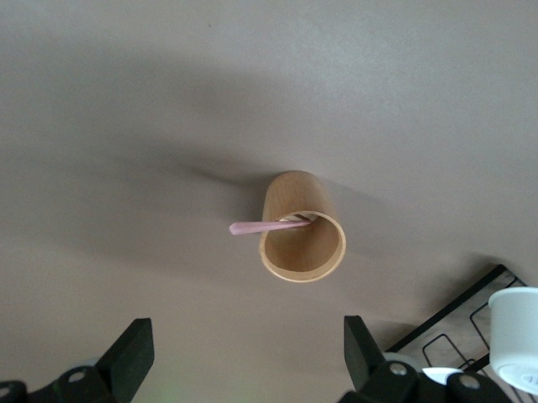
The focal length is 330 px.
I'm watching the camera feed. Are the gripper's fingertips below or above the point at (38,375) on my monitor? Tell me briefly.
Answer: The gripper's fingertips appear above the point at (38,375) in the image.
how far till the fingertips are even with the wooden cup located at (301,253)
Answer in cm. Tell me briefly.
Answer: Close to 19.5 centimetres.
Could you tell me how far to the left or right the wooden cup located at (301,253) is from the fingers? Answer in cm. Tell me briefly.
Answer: From here, 4.6 centimetres right.
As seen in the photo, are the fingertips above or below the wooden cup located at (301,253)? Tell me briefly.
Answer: In the photo, the fingertips are below the wooden cup located at (301,253).
